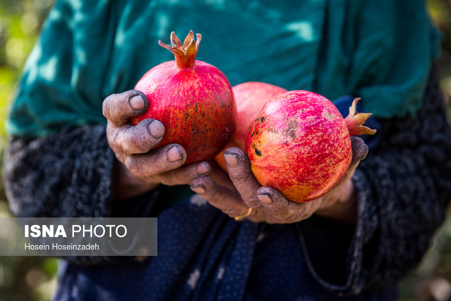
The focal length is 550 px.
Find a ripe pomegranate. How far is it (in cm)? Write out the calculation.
Location: (190, 101)
Edges: (171, 33), (212, 157)
Size in pixels = sqrt((212 - 171)^2 + (157 - 33)^2) = 131 px
Actual size: about 11.0 cm
Depth = focal length * actual size / size in pixels = 550 * 11.0 / 131 = 46.2 cm
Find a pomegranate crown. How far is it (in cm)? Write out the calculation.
Location: (183, 49)
Edges: (171, 32), (194, 65)
Size in pixels = sqrt((194 - 171)^2 + (65 - 32)^2) = 40 px
Actual size: about 3.3 cm
Depth = focal length * actual size / size in pixels = 550 * 3.3 / 40 = 45.4 cm
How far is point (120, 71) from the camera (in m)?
0.580
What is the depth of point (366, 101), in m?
0.606
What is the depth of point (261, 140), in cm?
44.6
